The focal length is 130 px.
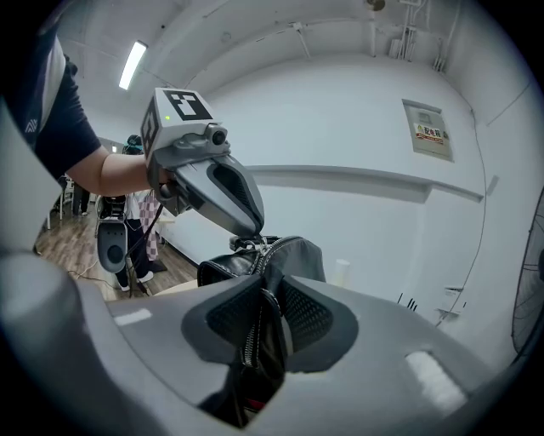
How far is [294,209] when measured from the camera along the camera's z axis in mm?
1101

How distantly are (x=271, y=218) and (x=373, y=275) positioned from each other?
996 millimetres

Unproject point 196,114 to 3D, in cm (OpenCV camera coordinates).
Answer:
(-9.1, -12.0, 11.8)

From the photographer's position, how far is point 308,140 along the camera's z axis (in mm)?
923

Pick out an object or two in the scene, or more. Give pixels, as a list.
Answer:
- bag [289,254]

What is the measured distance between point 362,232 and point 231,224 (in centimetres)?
103.5

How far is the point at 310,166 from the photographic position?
0.94 m

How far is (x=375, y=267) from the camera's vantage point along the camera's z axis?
0.80 metres

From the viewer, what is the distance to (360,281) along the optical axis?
0.84 meters

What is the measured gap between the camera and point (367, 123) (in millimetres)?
714

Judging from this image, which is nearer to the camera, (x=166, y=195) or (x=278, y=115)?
(x=166, y=195)

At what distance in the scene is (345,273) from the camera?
44.3 centimetres

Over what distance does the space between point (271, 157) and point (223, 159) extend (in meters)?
1.01

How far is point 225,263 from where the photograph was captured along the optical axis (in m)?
0.12

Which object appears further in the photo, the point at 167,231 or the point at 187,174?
the point at 167,231

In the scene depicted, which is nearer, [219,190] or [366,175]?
[219,190]

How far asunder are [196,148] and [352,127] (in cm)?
110.8

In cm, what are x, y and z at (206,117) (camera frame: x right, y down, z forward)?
(-8.4, -12.3, 12.8)
